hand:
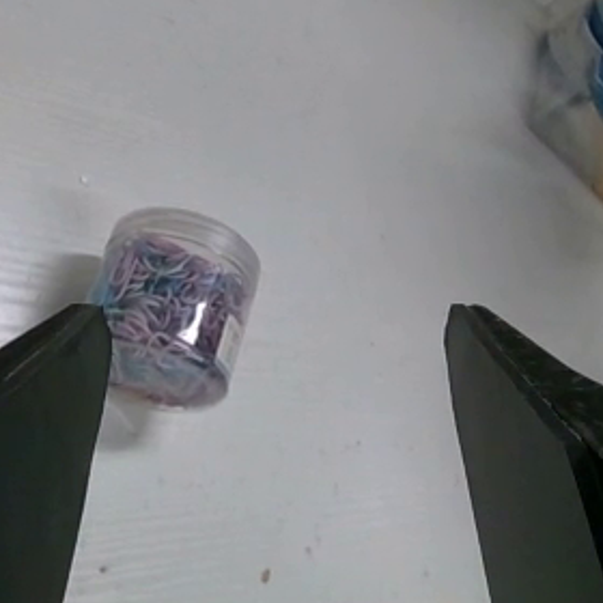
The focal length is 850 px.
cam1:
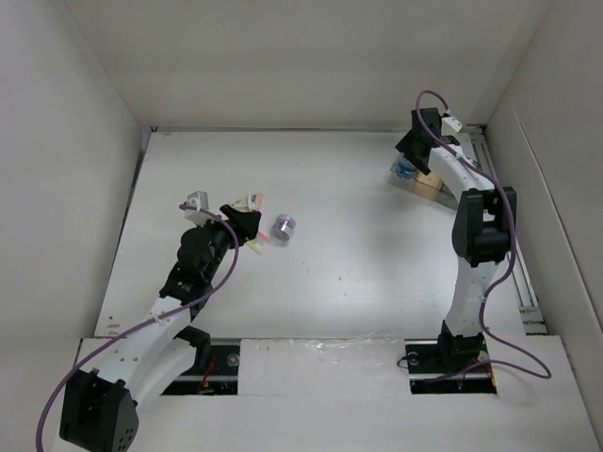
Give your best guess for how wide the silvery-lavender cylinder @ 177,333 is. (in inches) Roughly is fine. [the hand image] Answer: 2 in
